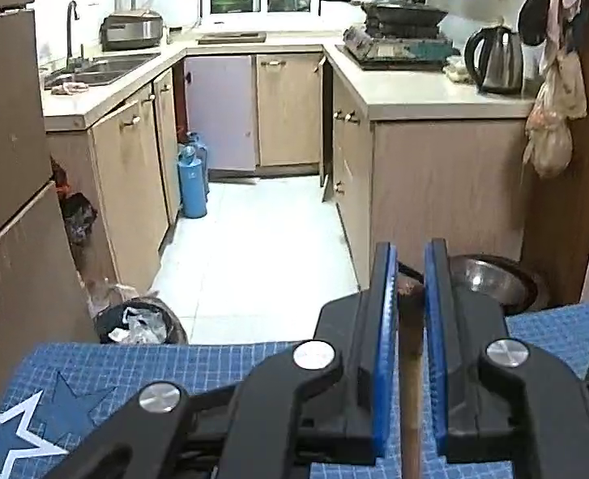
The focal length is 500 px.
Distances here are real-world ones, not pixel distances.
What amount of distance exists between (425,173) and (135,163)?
1006 millimetres

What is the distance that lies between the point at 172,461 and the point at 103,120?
150.8 cm

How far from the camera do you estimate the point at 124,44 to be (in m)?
2.549

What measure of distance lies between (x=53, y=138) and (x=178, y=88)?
1367mm

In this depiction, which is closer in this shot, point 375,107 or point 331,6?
point 375,107

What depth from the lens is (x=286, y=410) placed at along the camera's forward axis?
0.074 metres

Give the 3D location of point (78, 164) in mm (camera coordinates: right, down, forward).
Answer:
(-635, -183, 1346)

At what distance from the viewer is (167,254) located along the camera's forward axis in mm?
2209

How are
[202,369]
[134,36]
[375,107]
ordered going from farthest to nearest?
[134,36], [375,107], [202,369]

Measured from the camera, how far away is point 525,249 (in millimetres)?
1498

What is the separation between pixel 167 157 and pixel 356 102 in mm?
1027

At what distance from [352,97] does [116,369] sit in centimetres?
131.3

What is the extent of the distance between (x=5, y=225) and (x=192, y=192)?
5.711 ft

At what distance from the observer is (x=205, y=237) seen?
233.4 cm

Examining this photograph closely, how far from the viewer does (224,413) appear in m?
0.081

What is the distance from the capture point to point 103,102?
4.655 ft

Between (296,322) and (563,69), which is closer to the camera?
(563,69)

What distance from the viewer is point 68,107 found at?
1355mm

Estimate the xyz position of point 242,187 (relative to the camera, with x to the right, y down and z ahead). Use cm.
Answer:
(-30.0, -28.9, 285.7)

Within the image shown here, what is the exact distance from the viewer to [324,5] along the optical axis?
2.916 meters

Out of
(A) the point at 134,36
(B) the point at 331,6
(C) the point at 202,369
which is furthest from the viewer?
(B) the point at 331,6

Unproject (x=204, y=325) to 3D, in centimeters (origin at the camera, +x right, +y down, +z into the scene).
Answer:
(-33.1, 31.4, 177.2)

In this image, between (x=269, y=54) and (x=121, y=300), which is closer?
(x=121, y=300)
